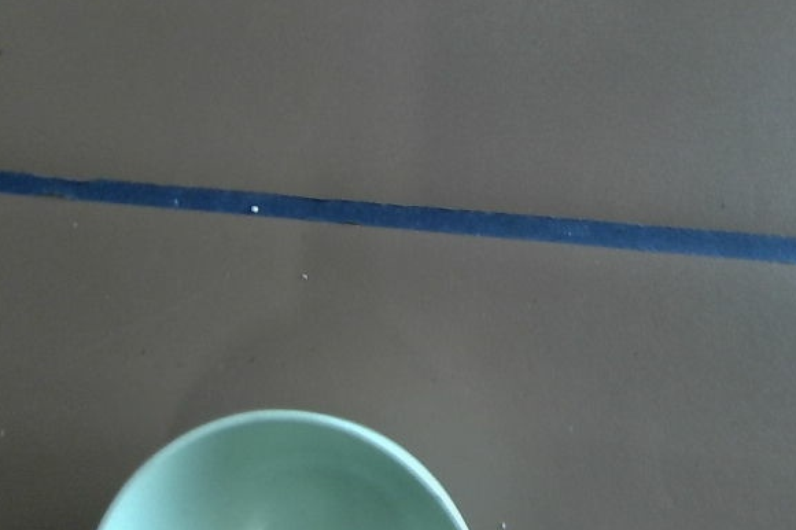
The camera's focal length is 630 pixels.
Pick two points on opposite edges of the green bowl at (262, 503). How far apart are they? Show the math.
Real size ~ 10.8 cm
Edges: (111, 504), (453, 504)
Size in the image = 453 - 111 = 342 px
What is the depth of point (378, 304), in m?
0.25
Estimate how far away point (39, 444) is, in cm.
26.7
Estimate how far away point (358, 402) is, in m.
0.25
